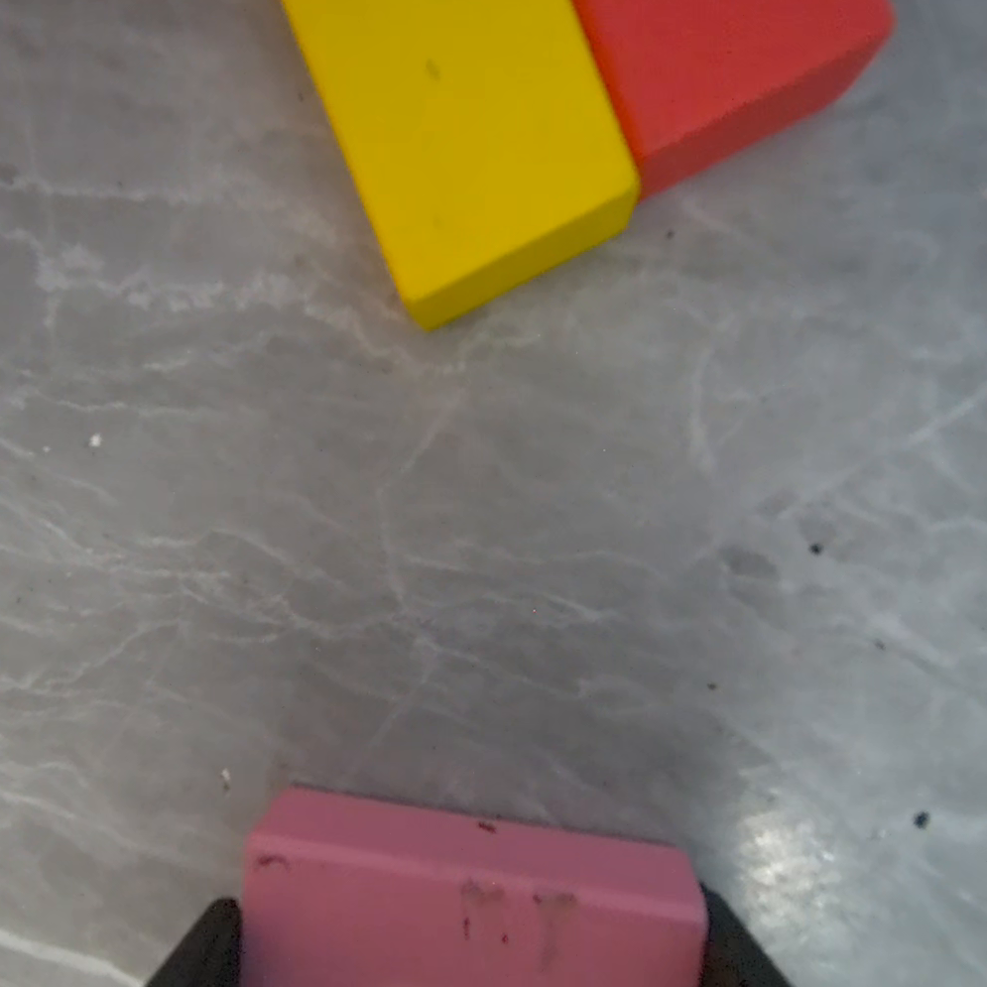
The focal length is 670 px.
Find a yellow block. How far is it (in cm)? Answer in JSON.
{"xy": [455, 73], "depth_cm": 7.5}
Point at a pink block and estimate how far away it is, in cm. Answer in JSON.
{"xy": [488, 953], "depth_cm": 8.6}
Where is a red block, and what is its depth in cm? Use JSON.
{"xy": [726, 53], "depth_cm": 7.2}
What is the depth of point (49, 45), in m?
0.10
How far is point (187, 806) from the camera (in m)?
0.11
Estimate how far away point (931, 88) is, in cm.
8.4
